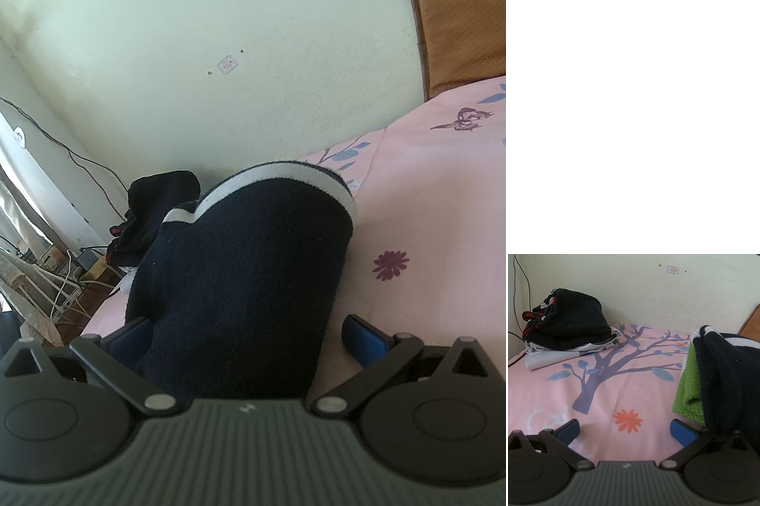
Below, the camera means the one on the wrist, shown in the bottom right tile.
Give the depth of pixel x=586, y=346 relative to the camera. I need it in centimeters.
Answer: 27.8 centimeters
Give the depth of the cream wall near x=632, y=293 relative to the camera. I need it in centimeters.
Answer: 39.5 centimeters
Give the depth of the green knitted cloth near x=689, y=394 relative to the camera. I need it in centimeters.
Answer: 14.3 centimeters
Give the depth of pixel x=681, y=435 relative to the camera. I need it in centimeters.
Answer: 11.7 centimeters
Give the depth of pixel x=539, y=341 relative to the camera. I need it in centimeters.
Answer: 23.9 centimeters
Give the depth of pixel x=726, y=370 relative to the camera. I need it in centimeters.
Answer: 12.1 centimeters
